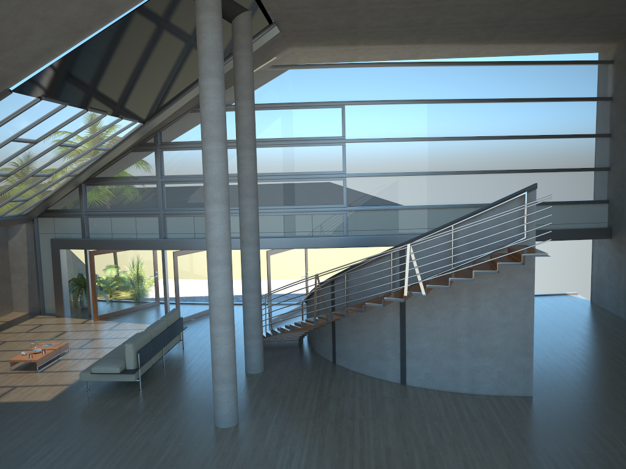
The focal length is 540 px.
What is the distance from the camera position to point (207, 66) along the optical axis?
25.7ft

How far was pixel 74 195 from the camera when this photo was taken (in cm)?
1536

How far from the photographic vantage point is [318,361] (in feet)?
37.2

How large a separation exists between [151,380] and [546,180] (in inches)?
440

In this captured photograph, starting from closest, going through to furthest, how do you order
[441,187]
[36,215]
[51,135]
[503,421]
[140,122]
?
[503,421], [51,135], [140,122], [441,187], [36,215]

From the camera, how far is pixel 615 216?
14391 mm

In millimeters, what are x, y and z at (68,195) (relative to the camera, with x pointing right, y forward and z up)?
(-6963, 15418, 1104)

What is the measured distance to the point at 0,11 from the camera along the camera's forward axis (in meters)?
6.31

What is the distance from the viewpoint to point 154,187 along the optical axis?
14.7m

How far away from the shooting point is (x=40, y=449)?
7.87 meters

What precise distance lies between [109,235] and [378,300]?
9279mm

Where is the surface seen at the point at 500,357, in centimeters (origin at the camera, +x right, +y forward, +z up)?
(320, 927, -211)

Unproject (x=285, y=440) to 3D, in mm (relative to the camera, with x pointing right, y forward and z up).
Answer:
(-408, 7942, -3023)

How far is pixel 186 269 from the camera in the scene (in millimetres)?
14724

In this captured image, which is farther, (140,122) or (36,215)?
(36,215)

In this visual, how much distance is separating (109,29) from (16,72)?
1.45m

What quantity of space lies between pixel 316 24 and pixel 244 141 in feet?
11.4

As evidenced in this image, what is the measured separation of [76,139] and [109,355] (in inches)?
182

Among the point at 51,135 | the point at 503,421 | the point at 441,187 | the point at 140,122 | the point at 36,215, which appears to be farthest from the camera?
the point at 36,215

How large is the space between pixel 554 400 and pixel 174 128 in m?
11.0

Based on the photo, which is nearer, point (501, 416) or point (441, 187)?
point (501, 416)

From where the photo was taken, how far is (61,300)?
15511 mm

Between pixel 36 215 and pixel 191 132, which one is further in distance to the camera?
pixel 36 215
